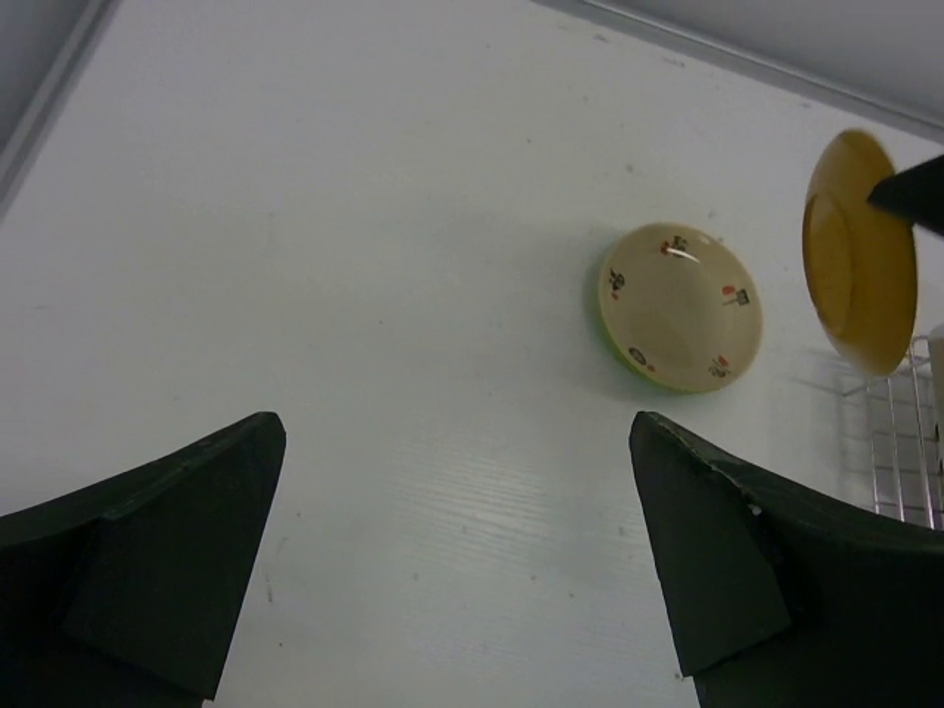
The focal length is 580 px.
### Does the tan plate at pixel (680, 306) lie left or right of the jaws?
right

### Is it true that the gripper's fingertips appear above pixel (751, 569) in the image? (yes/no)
yes

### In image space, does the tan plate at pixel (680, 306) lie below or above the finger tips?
above

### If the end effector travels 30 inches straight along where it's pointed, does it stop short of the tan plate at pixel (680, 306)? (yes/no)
no

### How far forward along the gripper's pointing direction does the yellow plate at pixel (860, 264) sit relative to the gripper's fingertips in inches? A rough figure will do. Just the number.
6

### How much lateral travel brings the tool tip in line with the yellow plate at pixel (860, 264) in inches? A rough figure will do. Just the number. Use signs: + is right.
8

